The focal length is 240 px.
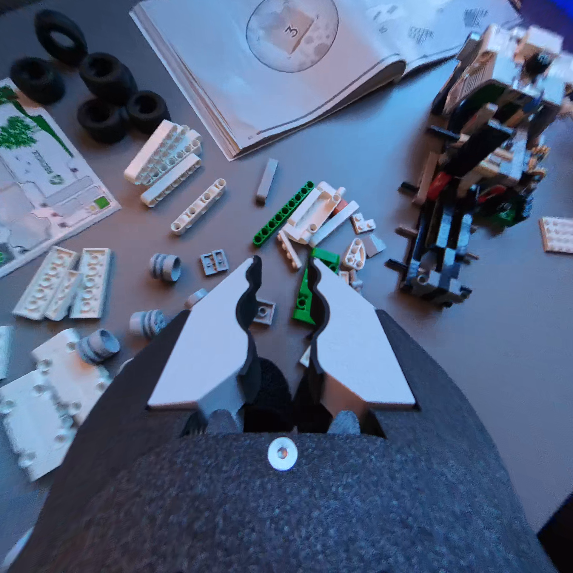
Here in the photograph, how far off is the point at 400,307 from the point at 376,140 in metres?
0.155

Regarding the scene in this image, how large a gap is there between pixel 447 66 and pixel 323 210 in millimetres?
230

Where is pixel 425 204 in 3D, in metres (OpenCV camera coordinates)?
(0.119, -0.070, 0.206)

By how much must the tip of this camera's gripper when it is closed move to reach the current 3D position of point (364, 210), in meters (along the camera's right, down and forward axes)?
(0.066, -0.050, 0.052)

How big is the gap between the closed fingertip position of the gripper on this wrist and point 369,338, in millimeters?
82

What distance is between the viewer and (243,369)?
7.1 cm

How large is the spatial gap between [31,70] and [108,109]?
0.066 metres

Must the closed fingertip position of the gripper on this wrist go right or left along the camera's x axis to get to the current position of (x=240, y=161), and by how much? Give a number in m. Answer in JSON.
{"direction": "left", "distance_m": 0.039}

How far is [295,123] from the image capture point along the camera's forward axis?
0.690ft

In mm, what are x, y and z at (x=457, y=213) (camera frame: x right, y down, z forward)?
(140, -60, 197)

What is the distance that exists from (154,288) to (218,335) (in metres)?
0.113

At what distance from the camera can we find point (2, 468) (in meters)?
0.138

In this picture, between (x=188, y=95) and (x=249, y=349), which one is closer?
(x=249, y=349)

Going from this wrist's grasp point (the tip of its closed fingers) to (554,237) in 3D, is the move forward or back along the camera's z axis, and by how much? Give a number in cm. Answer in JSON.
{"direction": "forward", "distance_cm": 6.3}

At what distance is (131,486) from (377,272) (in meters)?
0.188

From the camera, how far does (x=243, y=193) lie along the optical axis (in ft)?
0.640

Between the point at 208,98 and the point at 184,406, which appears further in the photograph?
the point at 208,98

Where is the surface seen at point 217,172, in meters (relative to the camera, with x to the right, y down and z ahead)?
(-0.056, -0.094, 0.197)

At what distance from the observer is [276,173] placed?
0.203 m

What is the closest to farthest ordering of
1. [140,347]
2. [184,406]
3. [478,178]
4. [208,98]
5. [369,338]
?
1. [184,406]
2. [369,338]
3. [140,347]
4. [478,178]
5. [208,98]

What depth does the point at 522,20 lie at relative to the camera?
282mm

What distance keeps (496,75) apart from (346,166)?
0.110m

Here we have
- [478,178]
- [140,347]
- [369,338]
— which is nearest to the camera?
[369,338]

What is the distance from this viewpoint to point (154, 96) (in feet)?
0.617

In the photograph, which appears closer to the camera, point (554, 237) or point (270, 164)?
point (270, 164)

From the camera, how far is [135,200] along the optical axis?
0.183m

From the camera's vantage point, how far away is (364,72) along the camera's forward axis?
0.691 feet
